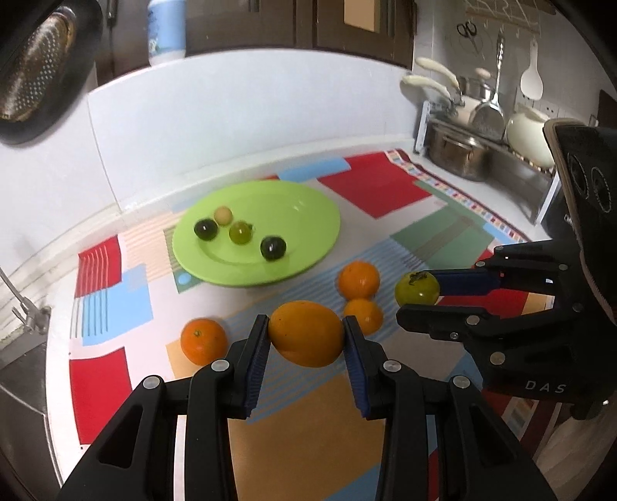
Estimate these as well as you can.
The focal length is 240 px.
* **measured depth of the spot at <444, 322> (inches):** 4.1
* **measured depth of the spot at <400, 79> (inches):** 15.7
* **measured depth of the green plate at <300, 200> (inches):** 12.9
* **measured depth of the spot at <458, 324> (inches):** 3.9
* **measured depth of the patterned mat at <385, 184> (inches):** 15.8
